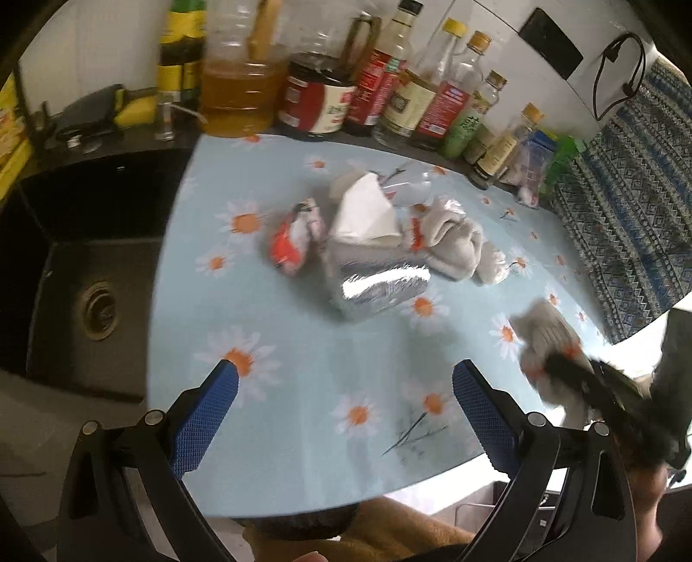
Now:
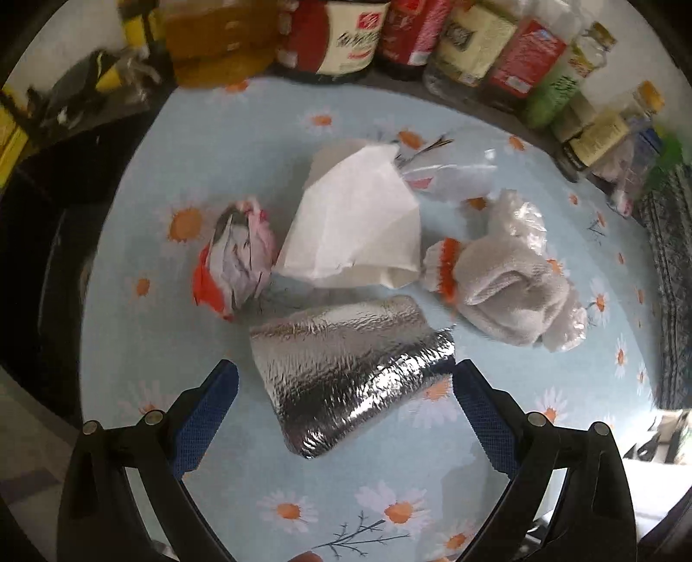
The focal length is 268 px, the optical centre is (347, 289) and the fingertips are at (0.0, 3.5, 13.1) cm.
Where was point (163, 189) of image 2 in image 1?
[220, 201]
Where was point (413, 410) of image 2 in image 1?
[409, 314]
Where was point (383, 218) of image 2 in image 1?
[377, 211]
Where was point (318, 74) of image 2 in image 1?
[310, 132]
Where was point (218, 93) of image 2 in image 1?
[240, 141]
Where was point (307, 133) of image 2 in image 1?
[312, 171]
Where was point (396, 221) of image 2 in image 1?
[385, 211]
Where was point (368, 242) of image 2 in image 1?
[375, 221]
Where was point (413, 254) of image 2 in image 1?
[396, 227]
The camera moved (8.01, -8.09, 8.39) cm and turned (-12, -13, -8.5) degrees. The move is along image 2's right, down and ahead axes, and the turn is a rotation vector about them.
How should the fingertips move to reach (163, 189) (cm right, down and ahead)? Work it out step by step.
Match in image 1: (220, 201)
Lens distortion: too large to triangulate
Depth by eye ≈ 15.5 cm
Right of the camera ≈ -13.8 cm
Down from the camera ≈ -7.4 cm
Offset = (right, down, depth) - fingertips = (-13.8, -7.4, 15.5) - (0.0, 3.5, 13.1) = (-13.8, -10.9, 2.4) cm
Between the fingers? no
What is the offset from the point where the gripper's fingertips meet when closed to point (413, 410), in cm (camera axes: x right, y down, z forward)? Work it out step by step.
Match in image 1: (409, 314)
Lens distortion: small
Corrected for the turn = (409, 314) rotated by (12, 13, 8.5) degrees = (477, 272)
Shift in y = 272 - 410 = -138 px
Pixels from centre = 272 - 289 = -17 px
Depth = (focal length × move down - pixels from centre × move ahead) / shift = (268 × (-8.09) - (-17) × 8.39) / (-138) = (-2168.12 - (-142.63)) / (-138) = -2025.49 / (-138) = 14.7 cm
Right of the camera ≈ 4.0 cm
Down from the camera ≈ 7.4 cm
Offset = (right, down, depth) - fingertips = (4.0, 7.4, 14.7) - (0.0, 3.5, 13.1) = (4.0, 3.9, 1.6) cm
Between the fingers? no
